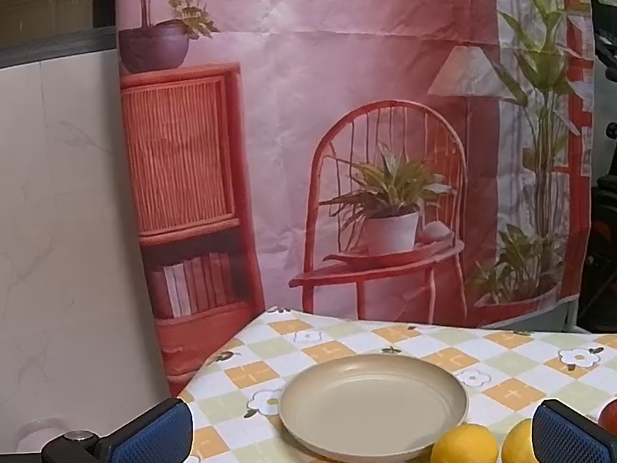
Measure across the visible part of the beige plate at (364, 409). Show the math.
Physical size ~ 19.5 cm
Edges: (279, 413), (466, 404)
Apparent size = sqrt((466 - 279)**2 + (413 - 404)**2) = 187 px
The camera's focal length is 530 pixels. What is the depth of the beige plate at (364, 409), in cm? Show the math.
Depth = focal length * physical size / apparent size = 530 * 19.5 / 187 = 55.3 cm
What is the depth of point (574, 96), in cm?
135.5
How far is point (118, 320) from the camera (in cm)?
117.6
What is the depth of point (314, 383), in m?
0.589
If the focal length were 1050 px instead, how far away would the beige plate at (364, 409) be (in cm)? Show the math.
Depth = focal length * physical size / apparent size = 1050 * 19.5 / 187 = 109.5 cm
